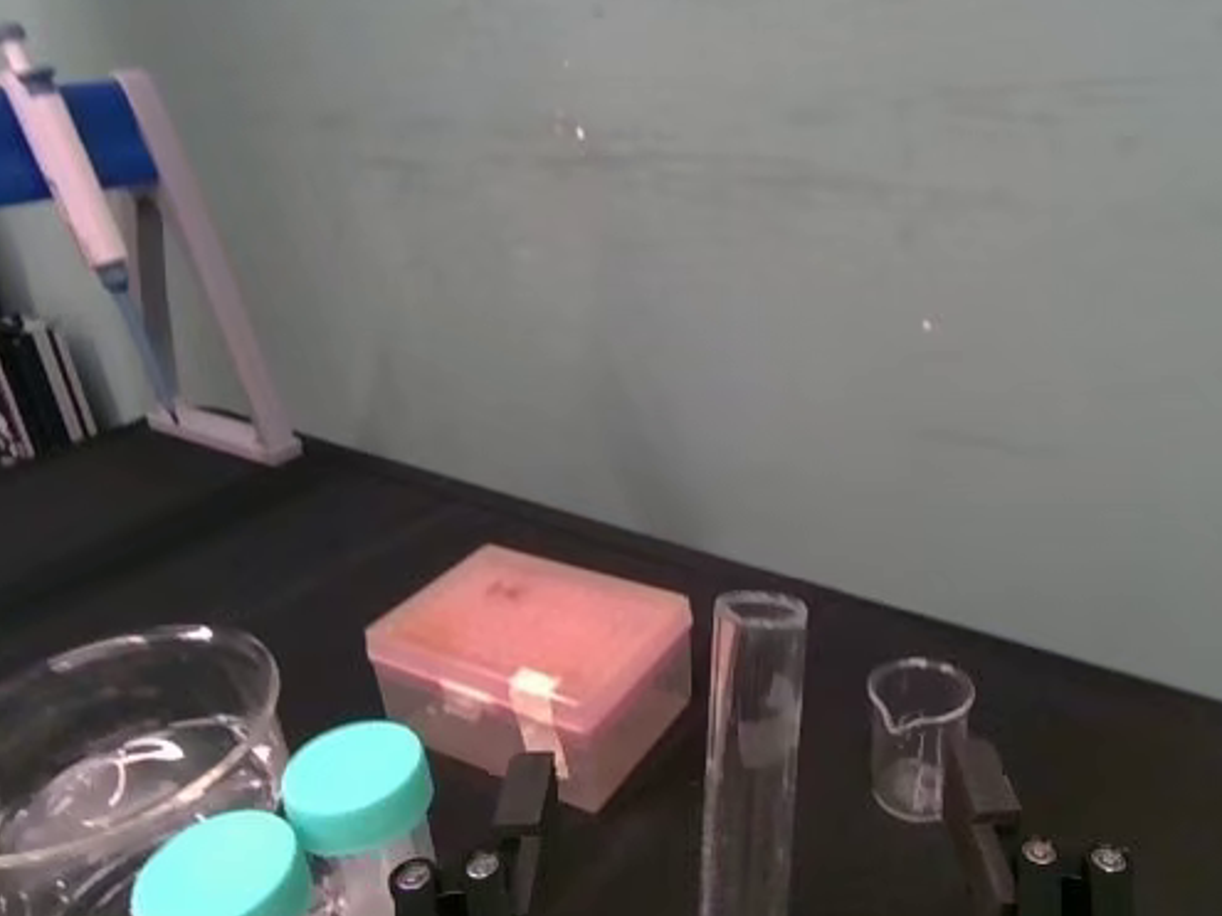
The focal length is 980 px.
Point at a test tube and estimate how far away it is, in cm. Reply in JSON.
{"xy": [761, 628], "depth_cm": 18.2}
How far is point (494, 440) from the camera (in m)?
1.085
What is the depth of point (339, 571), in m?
0.569
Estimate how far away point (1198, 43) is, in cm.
57.7
